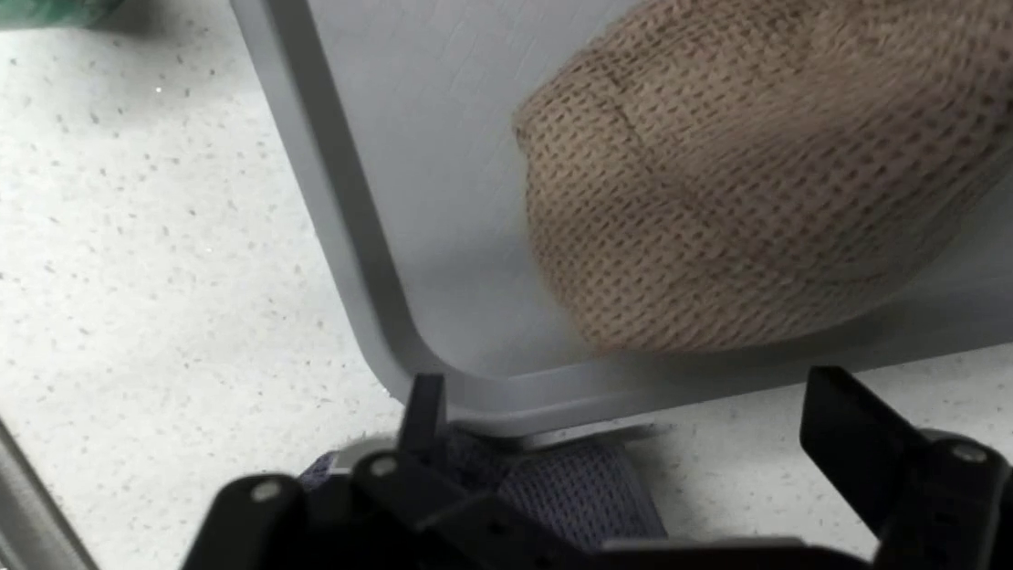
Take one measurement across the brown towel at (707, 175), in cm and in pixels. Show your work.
Physical size ≈ 12.2 cm
Opposite edges: (527, 175), (998, 175)
Size in the image = 998 - 527 = 471 px
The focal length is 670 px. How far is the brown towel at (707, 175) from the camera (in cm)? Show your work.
Distance = focal length · physical size / size in the image = 670 · 12.2 / 471 = 17.4 cm
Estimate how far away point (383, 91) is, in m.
0.238
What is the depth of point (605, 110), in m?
0.203
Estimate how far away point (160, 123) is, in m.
0.246
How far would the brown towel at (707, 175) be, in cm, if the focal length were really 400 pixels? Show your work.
Distance = focal length · physical size / size in the image = 400 · 12.2 / 471 = 10.4 cm
